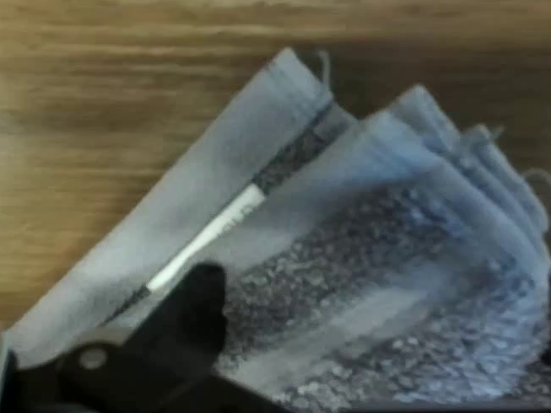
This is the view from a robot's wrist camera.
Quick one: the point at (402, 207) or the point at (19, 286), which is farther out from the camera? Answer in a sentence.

The more distant is the point at (19, 286).

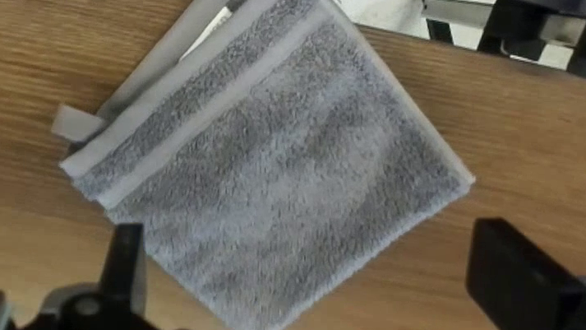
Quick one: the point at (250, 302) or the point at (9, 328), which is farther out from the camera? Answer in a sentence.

The more distant is the point at (250, 302).

